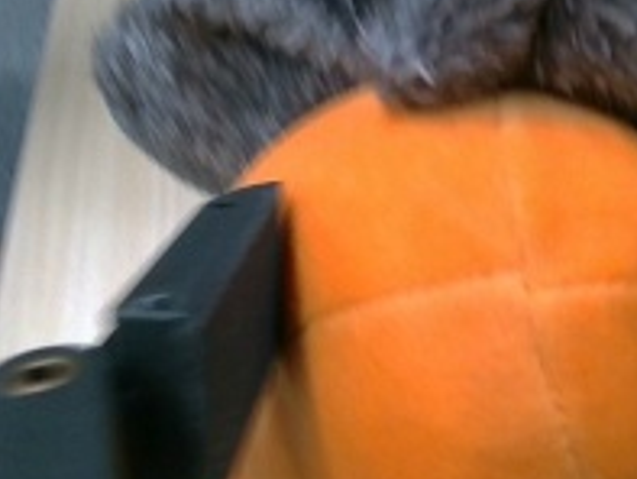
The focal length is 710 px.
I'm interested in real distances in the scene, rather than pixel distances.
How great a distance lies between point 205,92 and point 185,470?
0.290ft

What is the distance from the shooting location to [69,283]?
0.837 feet

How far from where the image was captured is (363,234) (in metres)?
0.089

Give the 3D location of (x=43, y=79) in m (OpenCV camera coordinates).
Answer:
(-0.120, -0.072, 0.327)

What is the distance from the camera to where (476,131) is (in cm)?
10.0

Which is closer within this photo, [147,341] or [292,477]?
[147,341]

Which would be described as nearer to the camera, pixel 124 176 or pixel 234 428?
pixel 234 428

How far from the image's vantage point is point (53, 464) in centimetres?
5.8

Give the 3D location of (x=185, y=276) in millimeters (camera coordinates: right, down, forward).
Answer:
(-13, 4, 76)

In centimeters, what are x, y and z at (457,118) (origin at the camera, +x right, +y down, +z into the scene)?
(2.1, -1.8, 10.2)

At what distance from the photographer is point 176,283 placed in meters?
0.075

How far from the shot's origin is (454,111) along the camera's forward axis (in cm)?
10.4

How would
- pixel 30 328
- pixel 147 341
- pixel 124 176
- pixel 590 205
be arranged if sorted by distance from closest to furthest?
1. pixel 147 341
2. pixel 590 205
3. pixel 30 328
4. pixel 124 176

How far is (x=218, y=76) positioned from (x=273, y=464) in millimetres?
78

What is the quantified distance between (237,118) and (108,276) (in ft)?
0.418

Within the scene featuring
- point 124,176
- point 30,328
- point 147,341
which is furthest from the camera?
point 124,176

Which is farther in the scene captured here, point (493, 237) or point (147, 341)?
point (493, 237)

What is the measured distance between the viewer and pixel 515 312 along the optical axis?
0.255 feet

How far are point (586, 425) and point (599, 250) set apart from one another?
0.020m

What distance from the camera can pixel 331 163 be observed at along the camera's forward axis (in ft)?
0.347

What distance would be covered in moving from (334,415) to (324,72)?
6.6cm

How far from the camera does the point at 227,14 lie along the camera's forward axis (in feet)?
0.424
